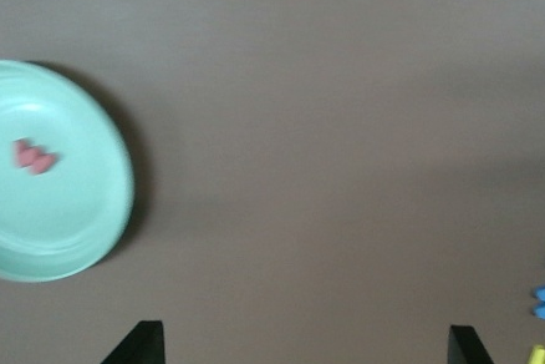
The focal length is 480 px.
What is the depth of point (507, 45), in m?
0.407
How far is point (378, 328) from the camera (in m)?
0.478
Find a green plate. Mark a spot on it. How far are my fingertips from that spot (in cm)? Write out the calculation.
Where the fingertips would meet: pixel (307, 348), depth ≈ 16.4 cm
Green plate: pixel (19, 222), depth ≈ 44.9 cm
Forward = object depth − fingertip depth = 44.9 − 16.4 = 28.5 cm
Right of the fingertips ≈ -28.9 cm
Down from the fingertips ≈ -0.9 cm
Straight-line distance = √(forward² + right² + down²) = √(28.5² + (-28.9)² + (-0.9)²) = 40.6 cm
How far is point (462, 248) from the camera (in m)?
0.455
